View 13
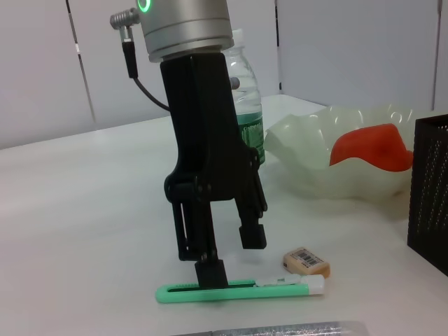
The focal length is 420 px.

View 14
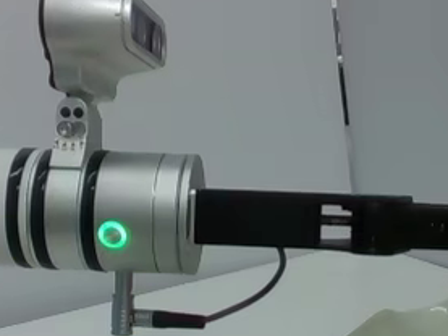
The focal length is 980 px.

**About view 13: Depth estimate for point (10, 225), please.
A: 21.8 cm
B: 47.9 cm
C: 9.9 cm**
B

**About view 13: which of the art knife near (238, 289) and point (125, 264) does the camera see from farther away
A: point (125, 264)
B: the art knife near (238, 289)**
A

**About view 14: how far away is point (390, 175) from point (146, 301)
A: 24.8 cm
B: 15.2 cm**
A

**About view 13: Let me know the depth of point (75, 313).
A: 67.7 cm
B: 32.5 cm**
B

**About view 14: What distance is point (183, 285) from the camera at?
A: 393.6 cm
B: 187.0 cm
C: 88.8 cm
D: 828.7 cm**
C

